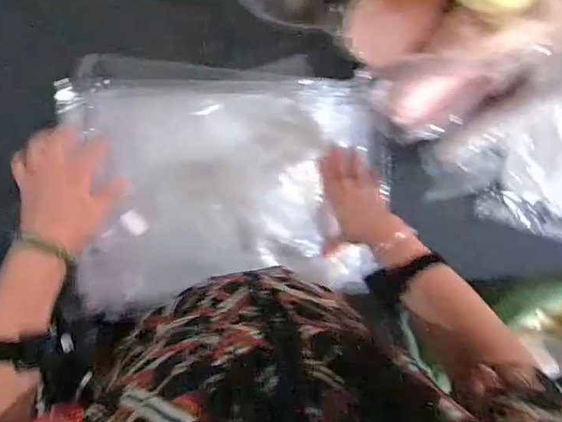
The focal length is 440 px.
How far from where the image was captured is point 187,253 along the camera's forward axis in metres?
0.678

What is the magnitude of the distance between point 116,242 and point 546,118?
2.248ft

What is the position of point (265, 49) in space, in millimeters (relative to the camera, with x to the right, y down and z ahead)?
(-24, -245, 659)

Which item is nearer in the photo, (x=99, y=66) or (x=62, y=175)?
(x=62, y=175)

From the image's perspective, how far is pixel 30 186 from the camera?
45.2 cm

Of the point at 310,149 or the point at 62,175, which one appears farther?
the point at 310,149

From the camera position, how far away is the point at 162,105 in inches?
25.71

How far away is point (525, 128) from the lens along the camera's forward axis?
68.9cm

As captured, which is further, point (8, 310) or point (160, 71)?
point (160, 71)

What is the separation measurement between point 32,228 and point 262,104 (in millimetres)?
378

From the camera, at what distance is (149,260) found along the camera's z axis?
658 millimetres

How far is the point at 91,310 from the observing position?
60.7cm

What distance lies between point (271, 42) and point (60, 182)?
0.369 m

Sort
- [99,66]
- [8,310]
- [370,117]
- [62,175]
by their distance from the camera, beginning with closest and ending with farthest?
[8,310] < [62,175] < [99,66] < [370,117]

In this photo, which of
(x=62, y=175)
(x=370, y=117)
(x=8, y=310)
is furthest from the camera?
(x=370, y=117)

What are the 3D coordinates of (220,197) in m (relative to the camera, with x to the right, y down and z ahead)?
(-0.096, -0.022, 0.684)

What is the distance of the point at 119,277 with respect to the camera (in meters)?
0.633

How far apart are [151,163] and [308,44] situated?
0.298 metres

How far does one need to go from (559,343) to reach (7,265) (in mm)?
1191

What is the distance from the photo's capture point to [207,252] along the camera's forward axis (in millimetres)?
683

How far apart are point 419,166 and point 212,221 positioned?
32.8 centimetres

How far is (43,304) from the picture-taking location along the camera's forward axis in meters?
0.423

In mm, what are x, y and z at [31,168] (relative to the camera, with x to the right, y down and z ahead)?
(-265, -45, 455)
